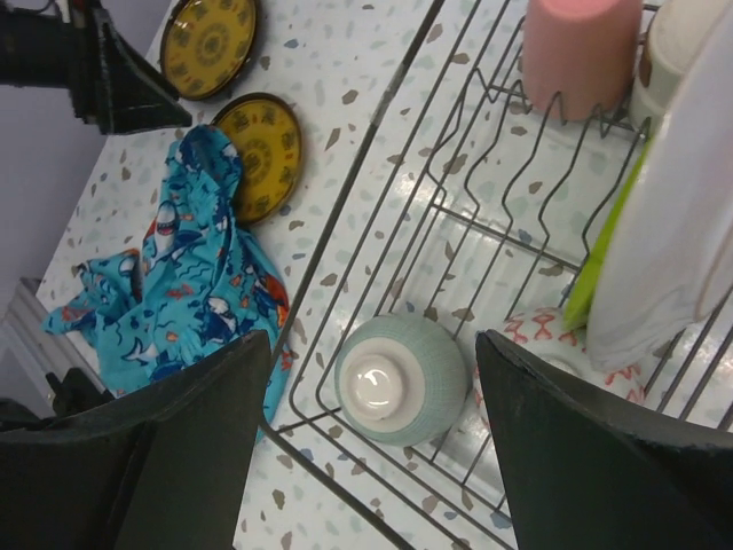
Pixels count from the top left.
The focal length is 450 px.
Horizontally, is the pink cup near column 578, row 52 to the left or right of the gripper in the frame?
right

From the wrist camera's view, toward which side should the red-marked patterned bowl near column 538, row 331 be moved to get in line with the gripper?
left

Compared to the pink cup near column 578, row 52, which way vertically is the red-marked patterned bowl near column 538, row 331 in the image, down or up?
down

